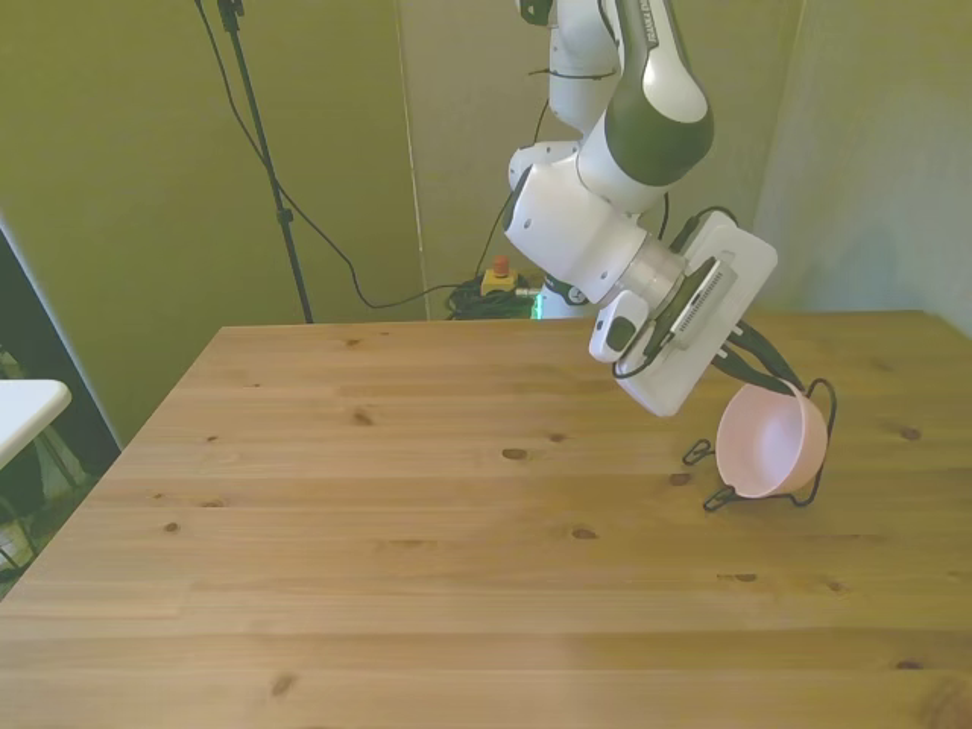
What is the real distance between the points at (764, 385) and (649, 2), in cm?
39.2
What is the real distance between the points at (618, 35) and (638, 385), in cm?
33.6
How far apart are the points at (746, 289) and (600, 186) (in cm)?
17.3
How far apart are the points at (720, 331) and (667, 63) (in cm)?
25.2
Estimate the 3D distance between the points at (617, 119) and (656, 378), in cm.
24.1
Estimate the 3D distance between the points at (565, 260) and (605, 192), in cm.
8.1
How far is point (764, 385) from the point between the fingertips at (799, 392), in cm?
4.2
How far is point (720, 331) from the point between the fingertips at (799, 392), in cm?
10.8
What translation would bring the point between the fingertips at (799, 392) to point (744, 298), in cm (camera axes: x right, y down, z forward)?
-6.4, -9.2, -2.1
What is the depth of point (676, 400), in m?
0.587
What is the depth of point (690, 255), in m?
0.588
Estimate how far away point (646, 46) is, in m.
0.549
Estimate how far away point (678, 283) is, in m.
0.575
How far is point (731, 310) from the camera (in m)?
0.584
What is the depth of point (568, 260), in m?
0.566
